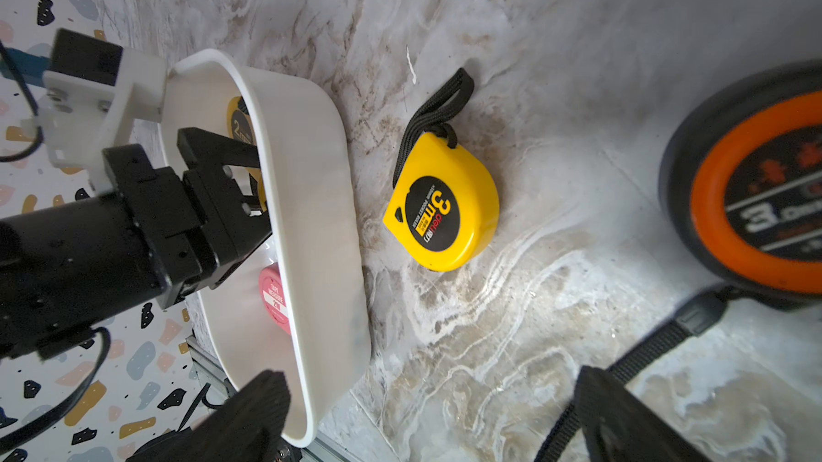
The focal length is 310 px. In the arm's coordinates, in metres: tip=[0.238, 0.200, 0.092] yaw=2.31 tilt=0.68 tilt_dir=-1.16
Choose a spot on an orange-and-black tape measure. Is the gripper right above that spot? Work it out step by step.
Orange-and-black tape measure: pixel (770, 167)
Going straight down, the gripper lands at: (530, 282)
Error right in the image: about 0.066 m
Error up in the image: about 0.063 m
Image right, in the arm's axes = (cos(yaw), sin(yaw)) = (cos(2.31), sin(2.31)) = (-0.674, 0.739)
Image up, in the arm's axes = (-sin(yaw), cos(yaw)) = (-0.739, -0.674)
Move = error right * image right + error up * image up = 0.066 * (-0.674, 0.739) + 0.063 * (-0.739, -0.674) = (-0.091, 0.006) m
Target = tip + move = (0.238, 0.200) + (-0.091, 0.006) = (0.147, 0.206) m
Length of the move = sqrt((-0.091)^2 + 0.006^2) = 0.091 m
Lined up (within 0.02 m)? 0.091 >= 0.02, so no
